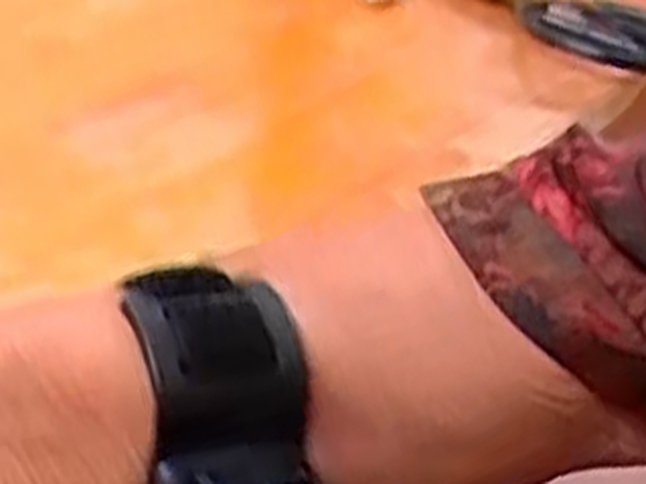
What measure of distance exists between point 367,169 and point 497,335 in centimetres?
29.9

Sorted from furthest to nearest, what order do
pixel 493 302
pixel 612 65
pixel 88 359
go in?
1. pixel 612 65
2. pixel 493 302
3. pixel 88 359

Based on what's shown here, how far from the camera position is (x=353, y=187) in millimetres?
605

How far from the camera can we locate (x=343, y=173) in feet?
1.990

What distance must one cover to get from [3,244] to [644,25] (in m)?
0.335

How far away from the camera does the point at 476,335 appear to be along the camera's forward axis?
1.034ft

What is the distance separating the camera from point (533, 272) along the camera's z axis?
31.2 centimetres

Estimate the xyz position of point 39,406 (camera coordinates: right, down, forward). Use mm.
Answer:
(-59, 34, 275)

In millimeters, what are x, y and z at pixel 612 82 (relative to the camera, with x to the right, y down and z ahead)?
(140, -77, 652)

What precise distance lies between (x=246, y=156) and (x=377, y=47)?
5.49 inches

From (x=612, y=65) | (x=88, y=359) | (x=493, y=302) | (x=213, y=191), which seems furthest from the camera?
(x=612, y=65)

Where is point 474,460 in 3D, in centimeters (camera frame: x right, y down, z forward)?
(3.6, 5.2, 31.8)

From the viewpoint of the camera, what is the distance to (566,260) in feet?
1.029

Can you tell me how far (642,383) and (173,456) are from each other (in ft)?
0.363

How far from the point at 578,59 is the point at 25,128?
0.896ft

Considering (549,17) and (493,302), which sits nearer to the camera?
(493,302)

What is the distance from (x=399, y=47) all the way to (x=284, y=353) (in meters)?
0.416

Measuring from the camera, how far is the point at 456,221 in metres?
0.324

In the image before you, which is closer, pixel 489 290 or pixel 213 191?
pixel 489 290

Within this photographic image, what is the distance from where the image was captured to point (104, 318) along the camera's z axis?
29.4 cm

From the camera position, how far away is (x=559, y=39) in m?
0.678

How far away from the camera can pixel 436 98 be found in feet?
2.132

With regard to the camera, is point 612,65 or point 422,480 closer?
point 422,480
